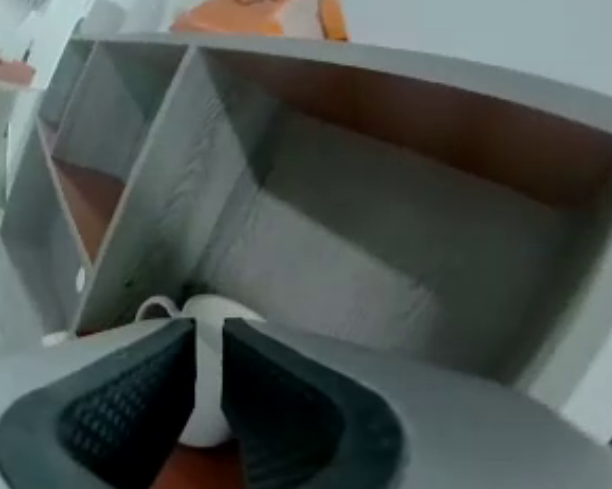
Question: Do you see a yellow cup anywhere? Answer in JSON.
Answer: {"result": false}

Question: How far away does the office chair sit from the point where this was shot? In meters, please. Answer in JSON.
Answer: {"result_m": null}

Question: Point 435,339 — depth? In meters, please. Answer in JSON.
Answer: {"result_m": 0.232}

